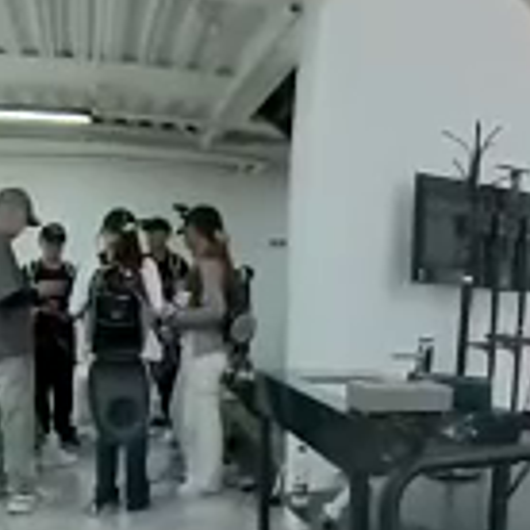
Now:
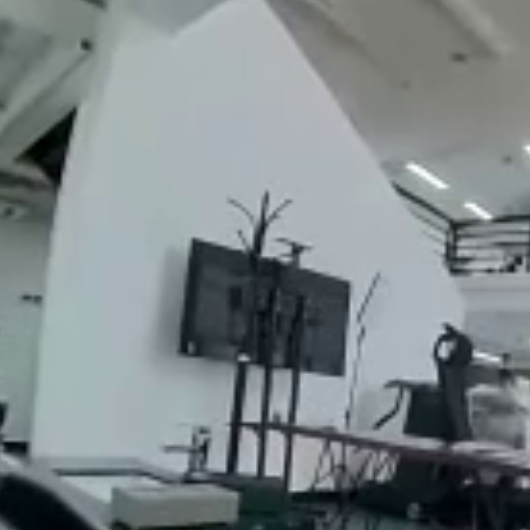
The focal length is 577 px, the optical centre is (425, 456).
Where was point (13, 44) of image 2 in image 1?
[230, 17]
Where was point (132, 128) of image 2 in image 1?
[349, 78]
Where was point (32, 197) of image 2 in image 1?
[269, 151]
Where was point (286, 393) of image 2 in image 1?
[513, 314]
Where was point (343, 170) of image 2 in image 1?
out of view
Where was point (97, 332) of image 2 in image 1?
[336, 264]
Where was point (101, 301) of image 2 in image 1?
[337, 236]
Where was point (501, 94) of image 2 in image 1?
out of view
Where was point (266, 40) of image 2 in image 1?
out of view
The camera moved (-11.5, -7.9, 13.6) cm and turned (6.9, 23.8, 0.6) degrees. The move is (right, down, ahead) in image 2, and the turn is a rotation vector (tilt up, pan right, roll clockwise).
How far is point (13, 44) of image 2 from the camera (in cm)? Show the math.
Same point in image 1: (230, 17)
Lens distortion: too large to triangulate
Estimated depth ~ 233.4 cm
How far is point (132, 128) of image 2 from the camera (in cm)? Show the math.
Same point in image 1: (349, 78)
Lens distortion: too large to triangulate
Estimated depth ~ 210.2 cm
